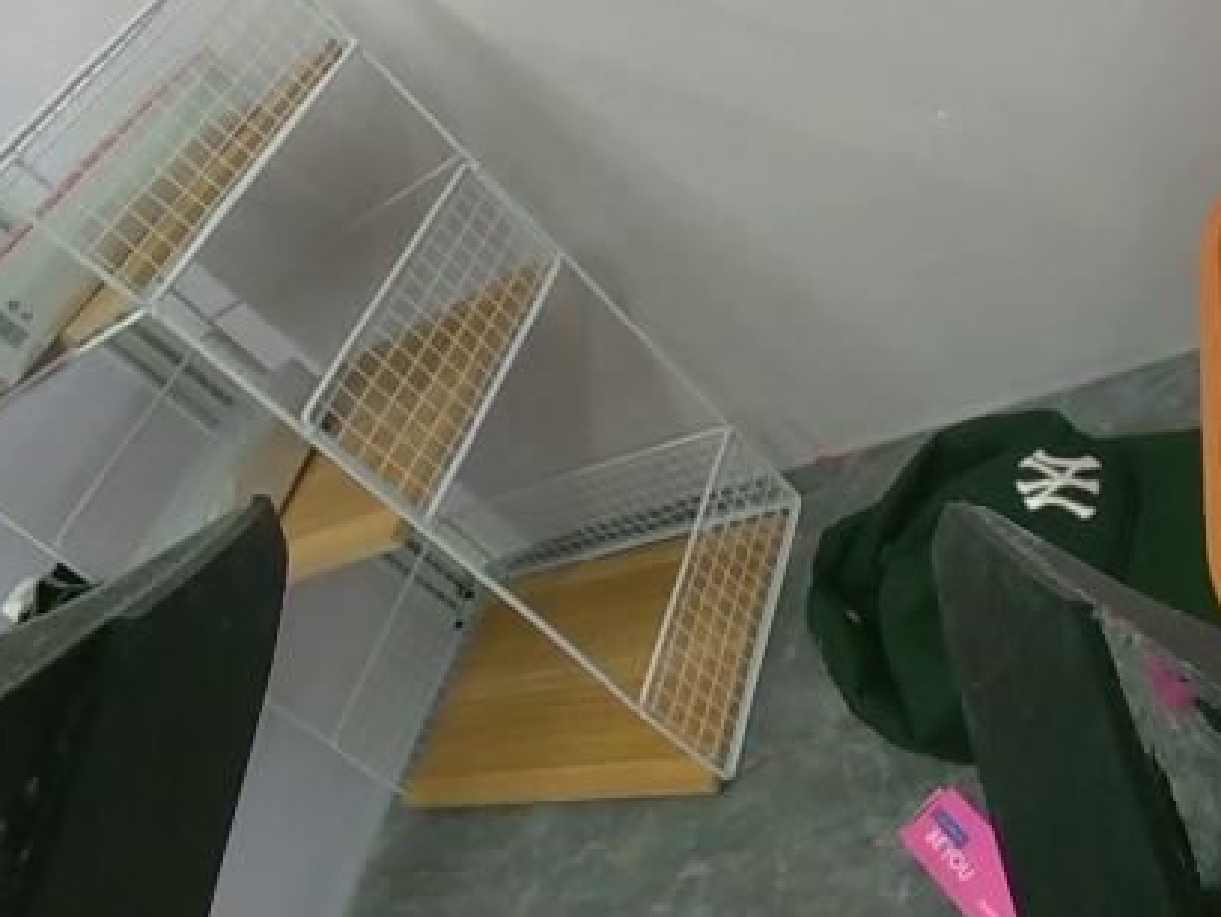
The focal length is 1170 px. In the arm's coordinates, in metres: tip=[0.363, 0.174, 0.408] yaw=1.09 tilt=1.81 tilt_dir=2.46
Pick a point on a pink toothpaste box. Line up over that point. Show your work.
Pink toothpaste box: pixel (948, 835)
Going straight down, the gripper lands: below the picture
Gap right in the picture ≈ -0.101 m
Gap up in the picture ≈ 0.200 m
Picture right, in the arm's axes = (cos(yaw), sin(yaw)) = (cos(1.09), sin(1.09)) = (0.462, 0.887)
Picture up, in the arm's axes = (-sin(yaw), cos(yaw)) = (-0.887, 0.462)
Move = gap right × picture right + gap up × picture up = -0.101 × (0.462, 0.887) + 0.200 × (-0.887, 0.462) = (-0.224, 0.003) m
New position = tip + move = (0.363, 0.174) + (-0.224, 0.003) = (0.139, 0.177) m
Distance to move = √((-0.224)² + 0.003²) = 0.224 m
Lined up before moving (within 0.02 m)? 0.224 ≥ 0.02, so no
